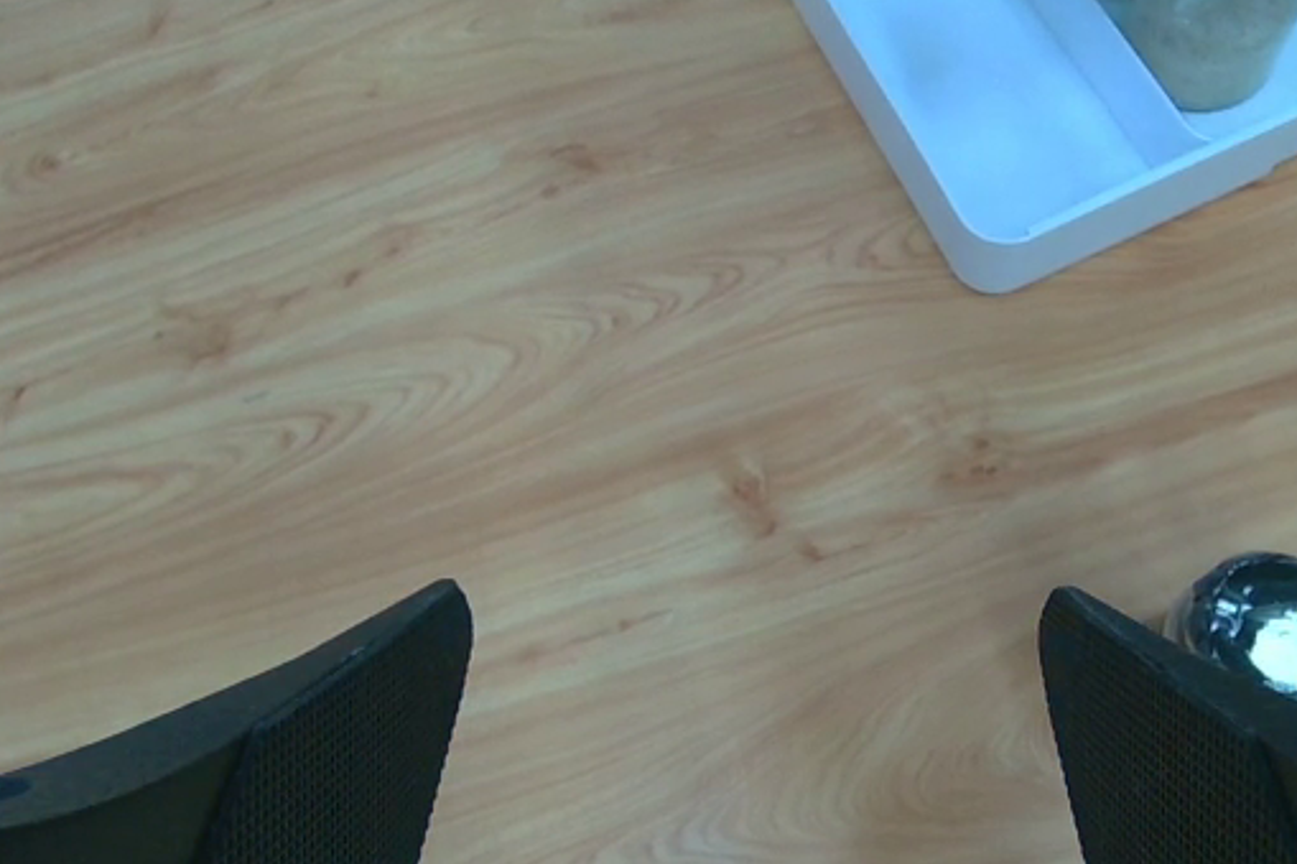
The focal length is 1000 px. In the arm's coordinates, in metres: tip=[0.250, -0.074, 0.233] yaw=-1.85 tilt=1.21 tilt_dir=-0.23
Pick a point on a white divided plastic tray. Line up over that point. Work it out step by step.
White divided plastic tray: at (1040, 149)
Going straight down, the gripper lands at: (837, 738)
Error right in the image ≈ 0.090 m
Error up in the image ≈ 0.241 m
Image right, in the arm's axes = (cos(yaw), sin(yaw)) = (cos(-1.85), sin(-1.85)) = (-0.276, -0.961)
Image up, in the arm's axes = (-sin(yaw), cos(yaw)) = (0.961, -0.276)
Move = error right × image right + error up × image up = 0.090 × (-0.276, -0.961) + 0.241 × (0.961, -0.276) = (0.207, -0.153) m
Goal = tip + move = (0.250, -0.074) + (0.207, -0.153) = (0.457, -0.227) m
Distance to move = √(0.207² + (-0.153)²) = 0.257 m
Lined up already (within 0.02 m)? 0.257 ≥ 0.02, so no
